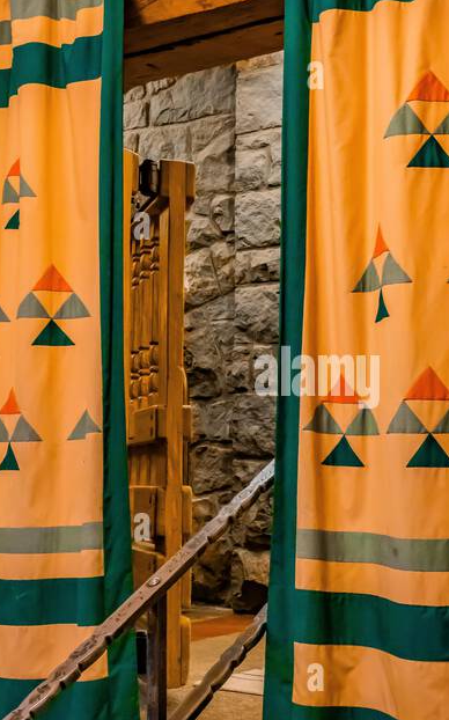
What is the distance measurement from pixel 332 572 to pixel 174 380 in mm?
1497

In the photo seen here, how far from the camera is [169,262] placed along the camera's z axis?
361cm

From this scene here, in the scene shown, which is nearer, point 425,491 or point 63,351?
point 425,491

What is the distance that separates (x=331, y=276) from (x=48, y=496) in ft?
3.06

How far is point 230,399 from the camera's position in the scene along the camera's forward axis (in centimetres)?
526

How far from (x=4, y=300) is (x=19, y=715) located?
127 centimetres

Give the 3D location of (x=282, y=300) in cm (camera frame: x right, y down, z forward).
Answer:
(13, -13, 232)

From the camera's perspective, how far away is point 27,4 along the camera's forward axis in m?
2.83

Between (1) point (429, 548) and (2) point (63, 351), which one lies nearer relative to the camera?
(1) point (429, 548)

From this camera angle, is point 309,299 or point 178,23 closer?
point 309,299

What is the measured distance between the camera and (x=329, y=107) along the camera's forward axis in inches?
89.6

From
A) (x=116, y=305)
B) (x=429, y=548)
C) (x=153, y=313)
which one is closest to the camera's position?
(x=429, y=548)

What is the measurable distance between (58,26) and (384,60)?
101 cm

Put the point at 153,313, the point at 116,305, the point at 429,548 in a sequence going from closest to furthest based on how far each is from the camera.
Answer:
the point at 429,548 < the point at 116,305 < the point at 153,313

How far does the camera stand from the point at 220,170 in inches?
212

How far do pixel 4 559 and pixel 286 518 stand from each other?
2.57 ft

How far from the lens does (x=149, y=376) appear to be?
3538 millimetres

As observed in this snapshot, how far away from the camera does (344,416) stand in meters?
2.20

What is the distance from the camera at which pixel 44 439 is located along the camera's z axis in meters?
2.65

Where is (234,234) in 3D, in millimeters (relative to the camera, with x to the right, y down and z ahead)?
(55, -625, 5330)

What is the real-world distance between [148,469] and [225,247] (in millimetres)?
2091

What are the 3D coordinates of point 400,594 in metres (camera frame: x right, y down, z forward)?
(0.35, 0.47, 2.05)

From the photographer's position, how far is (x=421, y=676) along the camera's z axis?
6.57 ft
